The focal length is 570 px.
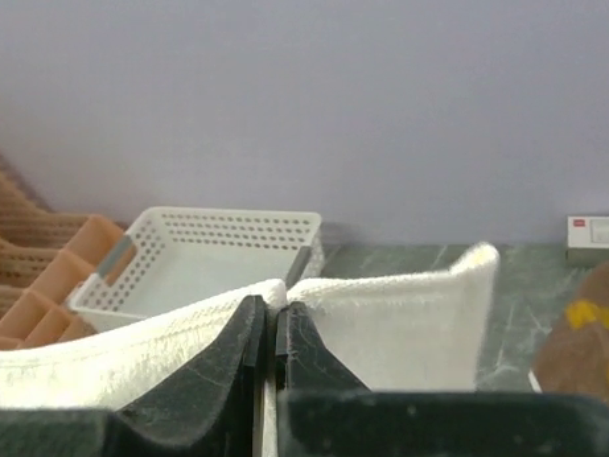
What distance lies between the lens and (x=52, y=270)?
2.666 ft

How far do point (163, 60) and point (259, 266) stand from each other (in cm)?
30.6

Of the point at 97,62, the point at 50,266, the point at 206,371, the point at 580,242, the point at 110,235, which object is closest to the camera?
the point at 206,371

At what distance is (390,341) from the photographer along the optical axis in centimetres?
17.1

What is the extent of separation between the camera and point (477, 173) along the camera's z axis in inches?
27.57

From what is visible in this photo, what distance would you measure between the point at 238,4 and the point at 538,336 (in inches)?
19.46

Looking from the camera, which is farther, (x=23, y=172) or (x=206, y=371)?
(x=23, y=172)

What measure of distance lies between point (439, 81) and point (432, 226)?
21.0cm

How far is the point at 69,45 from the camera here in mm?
735

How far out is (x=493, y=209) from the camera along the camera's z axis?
28.60 inches

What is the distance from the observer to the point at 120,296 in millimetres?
815

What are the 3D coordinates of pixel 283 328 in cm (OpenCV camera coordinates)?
(-0.4, 2.0, 11.6)

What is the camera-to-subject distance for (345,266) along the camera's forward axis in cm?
78.7

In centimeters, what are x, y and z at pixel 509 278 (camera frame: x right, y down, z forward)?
(24.9, 6.1, 69.9)

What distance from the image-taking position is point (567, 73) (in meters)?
0.59

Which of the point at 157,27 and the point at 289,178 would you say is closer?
the point at 157,27

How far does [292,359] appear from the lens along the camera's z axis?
0.314ft

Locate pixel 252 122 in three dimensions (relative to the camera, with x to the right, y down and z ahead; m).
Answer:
(-0.066, -0.136, 0.737)

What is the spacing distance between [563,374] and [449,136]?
0.29m

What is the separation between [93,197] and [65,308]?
8.00 inches

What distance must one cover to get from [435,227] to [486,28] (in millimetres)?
273

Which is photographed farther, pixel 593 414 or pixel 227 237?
pixel 227 237

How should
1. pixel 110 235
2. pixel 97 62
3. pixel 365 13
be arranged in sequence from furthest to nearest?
pixel 110 235, pixel 97 62, pixel 365 13
